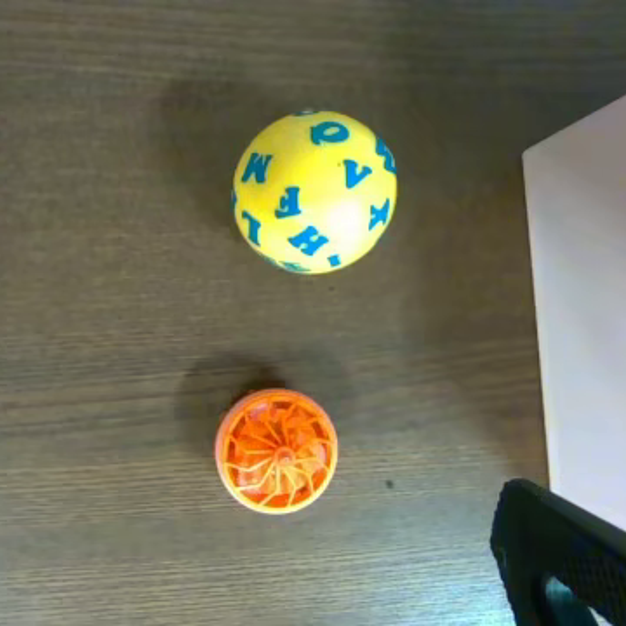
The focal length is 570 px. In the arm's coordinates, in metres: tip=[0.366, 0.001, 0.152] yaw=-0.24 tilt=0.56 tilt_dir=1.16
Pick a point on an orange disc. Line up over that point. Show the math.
Orange disc: pixel (279, 451)
Where the gripper would land: (191, 421)
Gap right in the image ≈ 0.035 m
Gap up in the image ≈ -0.009 m
Image right, in the arm's axes = (cos(yaw), sin(yaw)) = (cos(-0.24), sin(-0.24)) = (0.971, -0.238)
Image up, in the arm's axes = (-sin(yaw), cos(yaw)) = (0.238, 0.971)
Move = gap right × image right + gap up × image up = 0.035 × (0.971, -0.238) + (-0.009) × (0.238, 0.971) = (0.032, -0.017) m
Goal = tip + move = (0.366, 0.001) + (0.032, -0.017) = (0.398, -0.016) m
Distance to move = √(0.032² + (-0.017)²) = 0.036 m
Lined up already (within 0.02 m)? 0.036 ≥ 0.02, so no
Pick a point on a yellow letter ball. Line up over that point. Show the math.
Yellow letter ball: pixel (315, 192)
Where the gripper would land: (191, 421)
Gap right in the image ≈ 0.042 m
Gap up in the image ≈ 0.089 m
Image right, in the arm's axes = (cos(yaw), sin(yaw)) = (cos(-0.24), sin(-0.24)) = (0.971, -0.238)
Image up, in the arm's axes = (-sin(yaw), cos(yaw)) = (0.238, 0.971)
Move = gap right × image right + gap up × image up = 0.042 × (0.971, -0.238) + 0.089 × (0.238, 0.971) = (0.062, 0.076) m
Goal = tip + move = (0.366, 0.001) + (0.062, 0.076) = (0.428, 0.077) m
Distance to move = √(0.062² + 0.076²) = 0.098 m
Lined up already (within 0.02 m)? 0.098 ≥ 0.02, so no
